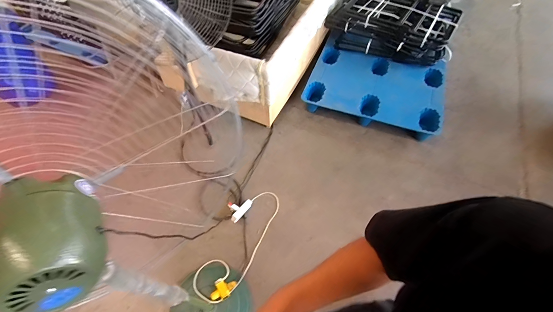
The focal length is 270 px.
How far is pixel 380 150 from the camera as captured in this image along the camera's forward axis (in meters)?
2.001

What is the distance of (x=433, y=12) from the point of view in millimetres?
2338

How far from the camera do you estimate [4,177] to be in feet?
1.341

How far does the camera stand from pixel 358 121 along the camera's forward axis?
6.937 ft

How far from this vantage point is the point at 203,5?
4.259ft

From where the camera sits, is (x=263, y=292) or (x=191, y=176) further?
(x=191, y=176)

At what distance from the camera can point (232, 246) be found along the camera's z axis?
1.583 metres

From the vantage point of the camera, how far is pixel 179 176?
5.739ft

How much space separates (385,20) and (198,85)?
1.749 meters

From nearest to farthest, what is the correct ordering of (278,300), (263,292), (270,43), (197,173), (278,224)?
(278,300), (263,292), (278,224), (197,173), (270,43)

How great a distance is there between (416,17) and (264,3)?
139.1 cm

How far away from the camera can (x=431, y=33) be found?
2.273 metres

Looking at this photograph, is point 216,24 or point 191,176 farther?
point 191,176

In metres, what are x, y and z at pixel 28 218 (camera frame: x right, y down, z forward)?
(-0.385, 0.096, 0.414)

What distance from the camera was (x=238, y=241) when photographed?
5.206 feet

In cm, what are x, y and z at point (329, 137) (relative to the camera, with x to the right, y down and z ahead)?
(41.2, -14.4, 208.8)

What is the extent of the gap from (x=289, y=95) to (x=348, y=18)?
94.0cm

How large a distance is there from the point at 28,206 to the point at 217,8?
4.038 ft

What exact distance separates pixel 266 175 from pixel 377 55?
153.9 cm

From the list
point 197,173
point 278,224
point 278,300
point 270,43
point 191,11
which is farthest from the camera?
point 270,43

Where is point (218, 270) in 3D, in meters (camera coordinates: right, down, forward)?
(-0.319, 0.627, 1.465)

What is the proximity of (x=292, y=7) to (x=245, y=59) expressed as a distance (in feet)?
3.768

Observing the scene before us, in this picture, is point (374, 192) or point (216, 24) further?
point (374, 192)
